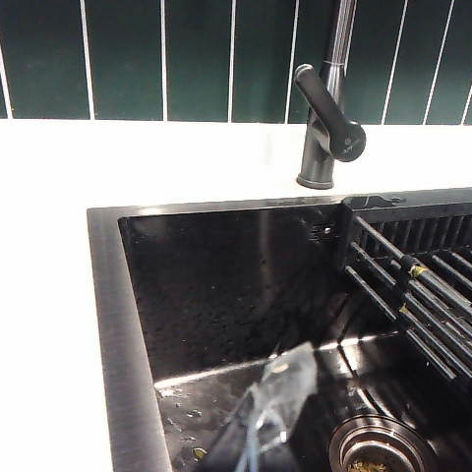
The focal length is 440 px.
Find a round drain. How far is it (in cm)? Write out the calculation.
Position in the image: (381, 448)
Edges: (329, 443), (427, 443)
Size in the image = 427 − 329 = 98 px
Real size ≈ 10.4 cm
Distance = focal length × real size / size in the image = 440 × 10.4 / 98 = 46.7 cm
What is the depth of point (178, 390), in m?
0.500
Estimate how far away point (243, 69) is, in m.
0.535
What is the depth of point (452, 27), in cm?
62.8
